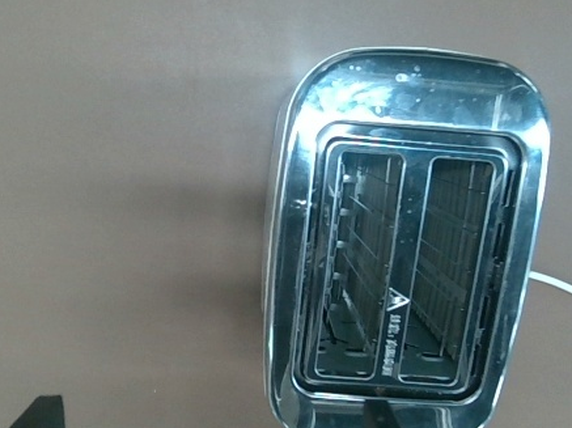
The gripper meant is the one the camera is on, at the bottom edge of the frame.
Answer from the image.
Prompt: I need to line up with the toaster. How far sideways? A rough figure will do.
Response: Right: 104 millimeters.

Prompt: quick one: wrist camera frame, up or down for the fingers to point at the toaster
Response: Up.

